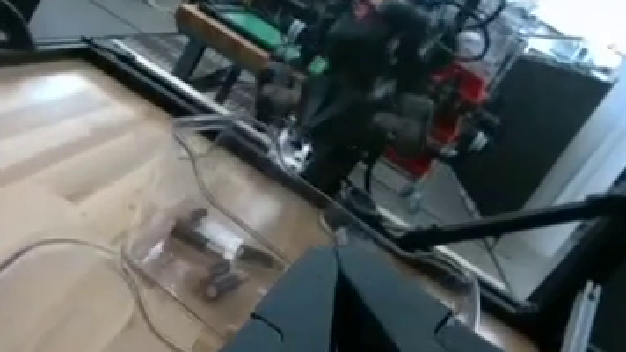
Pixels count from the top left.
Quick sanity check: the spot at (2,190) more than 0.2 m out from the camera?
yes
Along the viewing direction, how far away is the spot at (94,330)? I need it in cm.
Maybe 34.5 cm.
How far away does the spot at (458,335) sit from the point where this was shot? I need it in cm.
Around 7.0 cm.
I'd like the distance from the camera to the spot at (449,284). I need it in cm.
Estimated at 80.8 cm.
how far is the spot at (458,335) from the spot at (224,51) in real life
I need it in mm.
Around 1856 mm.
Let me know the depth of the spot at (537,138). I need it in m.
Maybe 4.713 m.
